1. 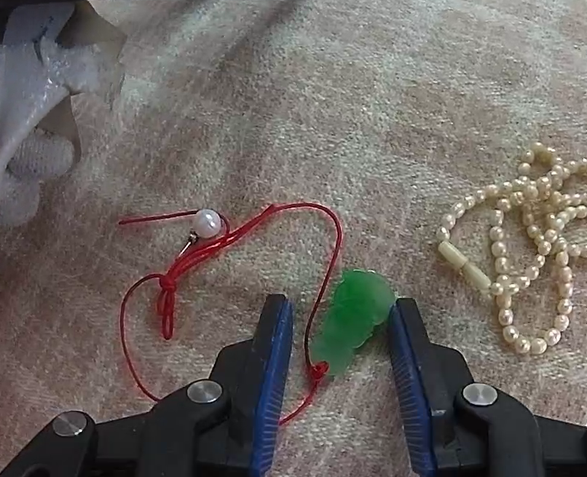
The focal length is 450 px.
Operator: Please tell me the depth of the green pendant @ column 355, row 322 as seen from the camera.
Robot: Roughly 11.7 cm.
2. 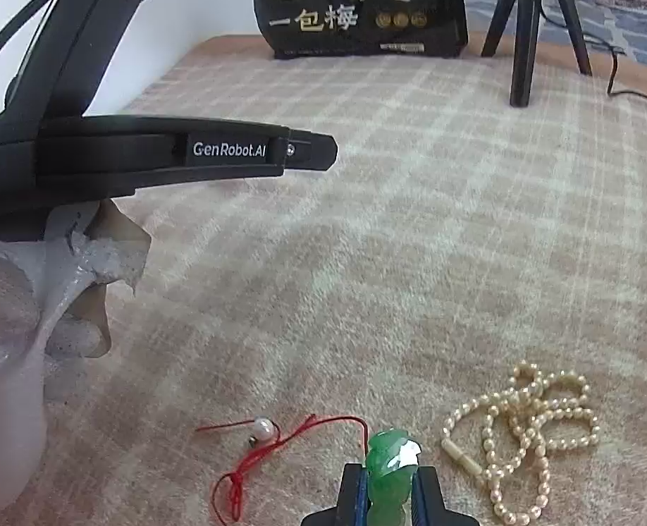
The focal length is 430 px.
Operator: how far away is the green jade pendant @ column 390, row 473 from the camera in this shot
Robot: Roughly 9.9 cm.
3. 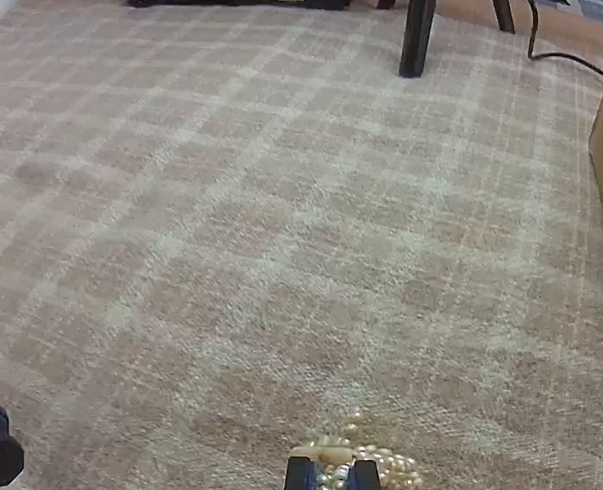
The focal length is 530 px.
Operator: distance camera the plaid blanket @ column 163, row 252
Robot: Roughly 22.4 cm.
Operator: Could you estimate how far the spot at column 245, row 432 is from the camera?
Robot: Roughly 16.3 cm.
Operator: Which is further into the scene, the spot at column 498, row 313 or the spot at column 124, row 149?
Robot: The spot at column 124, row 149.
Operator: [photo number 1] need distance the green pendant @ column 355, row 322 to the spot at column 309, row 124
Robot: Roughly 6.7 cm.
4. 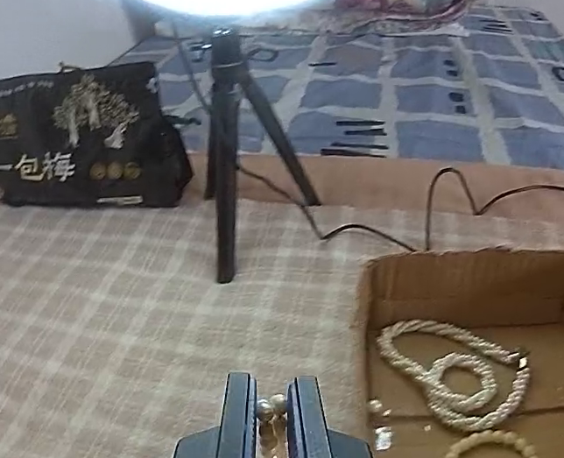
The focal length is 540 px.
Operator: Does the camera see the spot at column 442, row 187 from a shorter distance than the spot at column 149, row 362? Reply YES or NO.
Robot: NO.
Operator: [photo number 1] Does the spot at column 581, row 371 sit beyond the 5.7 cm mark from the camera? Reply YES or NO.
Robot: YES.
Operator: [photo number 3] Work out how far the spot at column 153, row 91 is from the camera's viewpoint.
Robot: Roughly 33.2 cm.
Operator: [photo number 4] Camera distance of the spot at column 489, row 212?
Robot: Roughly 49.5 cm.
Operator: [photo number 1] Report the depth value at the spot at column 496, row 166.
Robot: Roughly 12.8 cm.
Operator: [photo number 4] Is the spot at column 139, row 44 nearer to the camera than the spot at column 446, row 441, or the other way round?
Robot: The spot at column 446, row 441.
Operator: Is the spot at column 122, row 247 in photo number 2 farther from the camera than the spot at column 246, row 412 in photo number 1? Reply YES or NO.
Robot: YES.
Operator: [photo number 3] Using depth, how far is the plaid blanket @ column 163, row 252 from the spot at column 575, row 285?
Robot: Roughly 17.5 cm.
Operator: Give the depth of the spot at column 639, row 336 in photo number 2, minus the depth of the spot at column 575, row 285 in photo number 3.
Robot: -4.7 cm.
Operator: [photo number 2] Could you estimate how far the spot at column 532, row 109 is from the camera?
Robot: Roughly 31.2 cm.
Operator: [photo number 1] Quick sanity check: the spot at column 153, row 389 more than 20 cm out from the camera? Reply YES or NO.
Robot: NO.
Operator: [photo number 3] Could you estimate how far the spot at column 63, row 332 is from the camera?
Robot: Roughly 19.7 cm.
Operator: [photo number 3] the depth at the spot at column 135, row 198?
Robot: Roughly 25.3 cm.
